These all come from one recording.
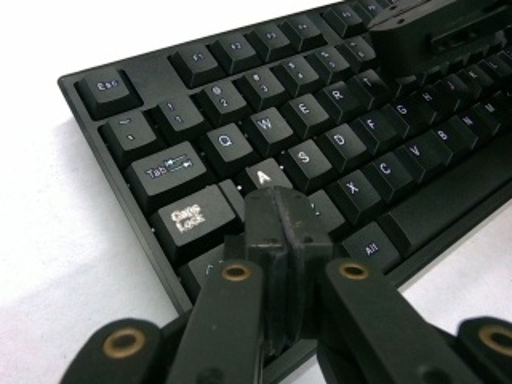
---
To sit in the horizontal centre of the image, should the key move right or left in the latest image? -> Right
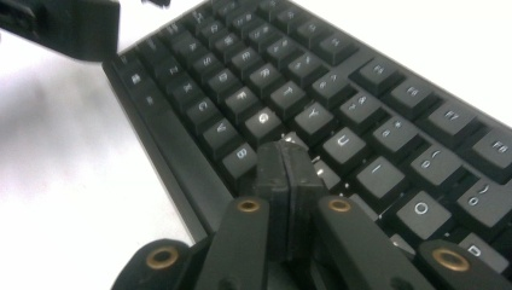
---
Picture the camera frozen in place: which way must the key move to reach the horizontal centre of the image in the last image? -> Left
